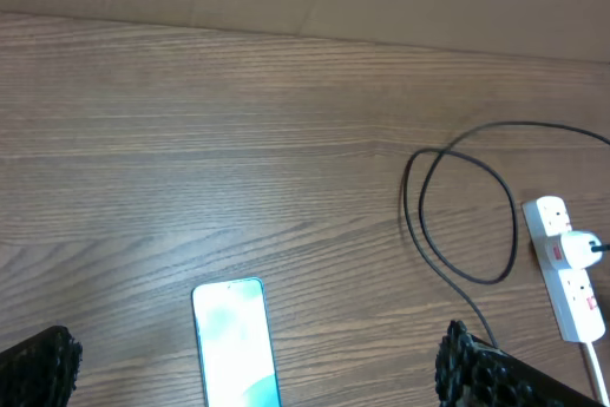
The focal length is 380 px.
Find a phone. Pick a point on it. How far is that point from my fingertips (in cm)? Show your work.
Where the fingertips would meet: pixel (259, 349), depth: about 9.5 cm
Phone: pixel (242, 393), depth: about 38.6 cm
Forward = object depth - fingertip depth = 38.6 - 9.5 = 29.1 cm
Right of the fingertips: about -2.0 cm
Down from the fingertips: about 14.8 cm
Distance = sqrt(forward^2 + right^2 + down^2) = sqrt(29.1^2 + (-2.0)^2 + 14.8^2) = 32.7 cm
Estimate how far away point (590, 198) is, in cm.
63.6
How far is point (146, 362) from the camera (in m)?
0.37
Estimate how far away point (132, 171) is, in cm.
41.0
